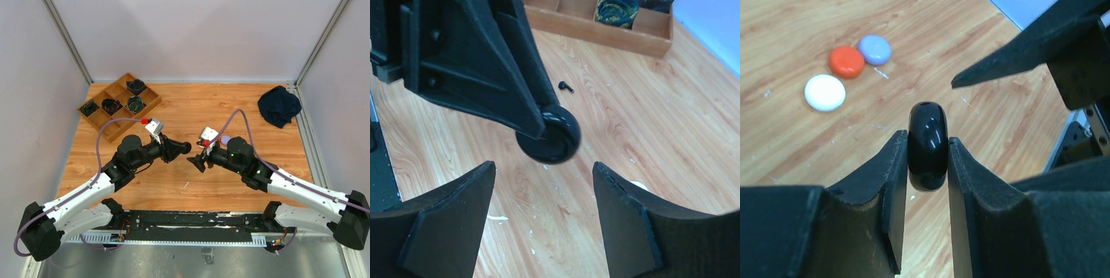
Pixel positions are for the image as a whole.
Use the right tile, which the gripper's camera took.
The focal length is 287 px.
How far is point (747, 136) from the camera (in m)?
0.310
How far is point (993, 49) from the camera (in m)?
0.585
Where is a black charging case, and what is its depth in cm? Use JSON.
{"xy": [928, 157], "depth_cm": 13.6}
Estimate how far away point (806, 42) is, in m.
0.401
